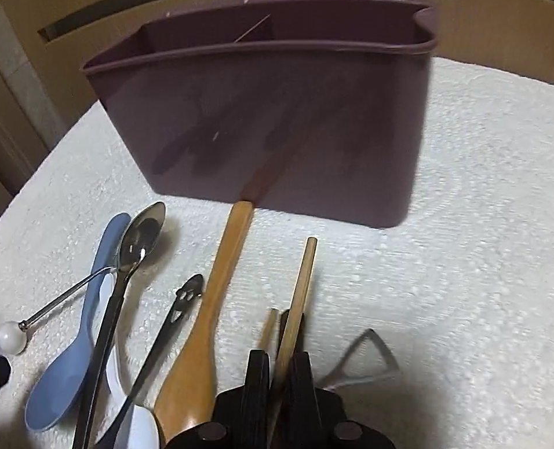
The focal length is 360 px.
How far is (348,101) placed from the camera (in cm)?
13.7

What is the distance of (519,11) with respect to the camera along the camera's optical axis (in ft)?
0.820

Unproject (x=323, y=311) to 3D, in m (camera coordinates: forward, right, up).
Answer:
(0.165, 0.022, -0.041)

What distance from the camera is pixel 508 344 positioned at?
0.439ft

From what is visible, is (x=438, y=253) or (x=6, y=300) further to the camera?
(x=6, y=300)

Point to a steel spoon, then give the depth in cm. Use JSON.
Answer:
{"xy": [118, 298], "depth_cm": 18.0}

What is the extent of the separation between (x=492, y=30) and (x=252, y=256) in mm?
335

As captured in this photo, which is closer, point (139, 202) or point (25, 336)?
point (25, 336)

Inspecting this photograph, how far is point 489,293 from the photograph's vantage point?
153 millimetres

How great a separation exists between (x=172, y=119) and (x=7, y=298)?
0.187 meters

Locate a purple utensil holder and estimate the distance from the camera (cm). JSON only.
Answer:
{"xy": [274, 131], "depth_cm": 16.4}

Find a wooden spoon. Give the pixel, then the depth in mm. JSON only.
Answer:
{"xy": [205, 333], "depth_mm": 162}

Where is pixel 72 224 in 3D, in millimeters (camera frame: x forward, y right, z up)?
(245, -159, 4)

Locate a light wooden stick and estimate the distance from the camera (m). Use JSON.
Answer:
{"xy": [303, 281], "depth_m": 0.165}

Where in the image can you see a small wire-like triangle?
[367, 356]

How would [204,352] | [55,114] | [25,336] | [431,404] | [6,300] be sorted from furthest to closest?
[55,114] → [6,300] → [25,336] → [204,352] → [431,404]

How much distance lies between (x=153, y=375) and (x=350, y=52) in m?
0.167

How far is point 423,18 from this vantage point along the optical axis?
134 millimetres

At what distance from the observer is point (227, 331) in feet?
0.547

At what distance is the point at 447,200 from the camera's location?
0.644 feet

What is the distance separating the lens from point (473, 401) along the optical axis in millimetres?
122

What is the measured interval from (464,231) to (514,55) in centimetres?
26.3
